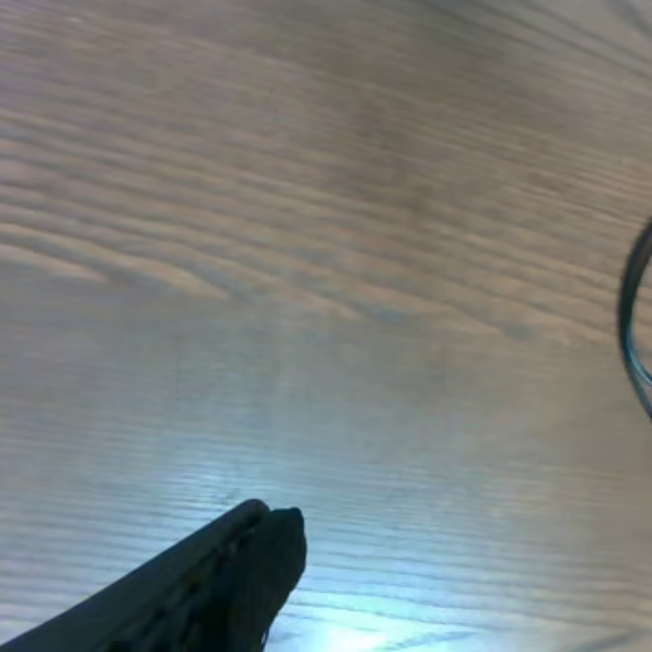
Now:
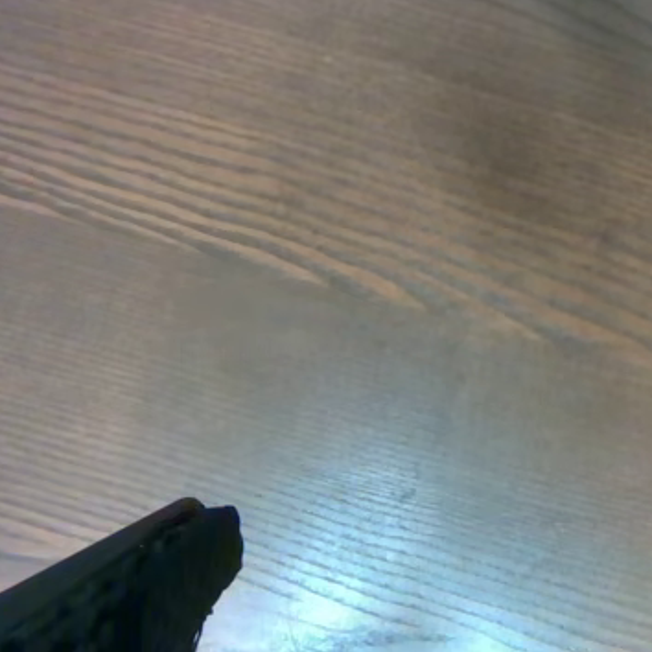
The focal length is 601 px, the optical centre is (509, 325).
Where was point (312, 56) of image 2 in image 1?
[54, 17]
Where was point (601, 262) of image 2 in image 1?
[414, 232]
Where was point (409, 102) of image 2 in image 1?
[184, 70]
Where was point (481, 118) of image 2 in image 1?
[270, 87]
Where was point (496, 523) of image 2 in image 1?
[332, 510]
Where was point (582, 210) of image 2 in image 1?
[390, 180]
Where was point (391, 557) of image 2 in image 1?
hidden
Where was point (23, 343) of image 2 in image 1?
out of view
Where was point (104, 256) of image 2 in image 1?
out of view
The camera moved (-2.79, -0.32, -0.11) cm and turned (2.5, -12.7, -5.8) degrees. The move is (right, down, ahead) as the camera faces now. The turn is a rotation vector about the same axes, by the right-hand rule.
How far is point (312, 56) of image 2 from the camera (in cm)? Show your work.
Same point in image 1: (54, 17)
Lens distortion: too large to triangulate
Depth by eye ≈ 36.4 cm
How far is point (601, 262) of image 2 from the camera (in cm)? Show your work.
Same point in image 1: (414, 232)
Lens distortion: small
Corrected for the turn = (414, 232) rotated by (-2.5, 12.7, 5.8) degrees = (556, 257)
Disparity in x = 556 - 601 = -45 px
Pixels from centre = 556 - 509 = 47 px
Depth = (focal length * move right - pixels from centre * move ahead) / disparity = (601 * (-2.79) - 47 * (-0.11)) / (-45) = (-1676.79 - (-5.17)) / (-45) = -1671.62 / (-45) = 37.1 cm
